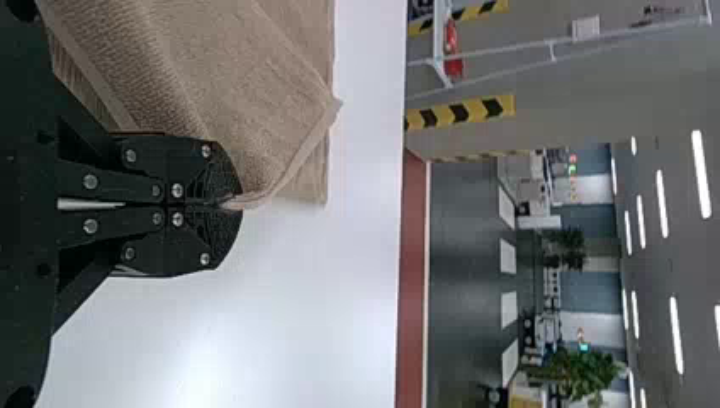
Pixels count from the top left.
In camera coordinates, the surface at 337,325 has a depth of 0.40m.
The surface at 421,260 is at a depth of 3.02m.
The surface at 416,204 is at a depth of 2.98m.
The depth of the surface at 690,354 is 5.92m.
